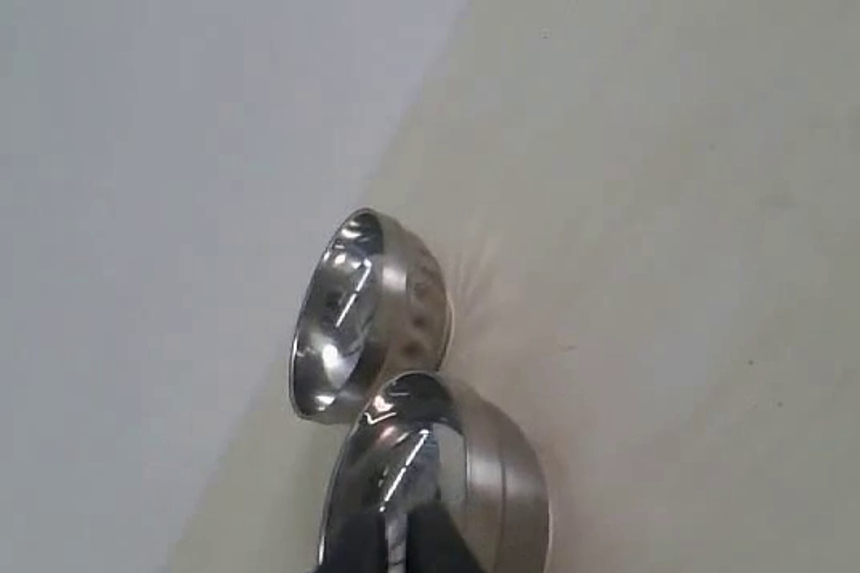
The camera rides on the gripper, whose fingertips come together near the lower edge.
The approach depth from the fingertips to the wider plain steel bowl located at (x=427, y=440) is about 24.3 cm.
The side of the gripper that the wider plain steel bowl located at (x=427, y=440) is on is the right.
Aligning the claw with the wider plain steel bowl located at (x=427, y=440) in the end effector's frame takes 1.9 cm to the right and 10.1 cm down.
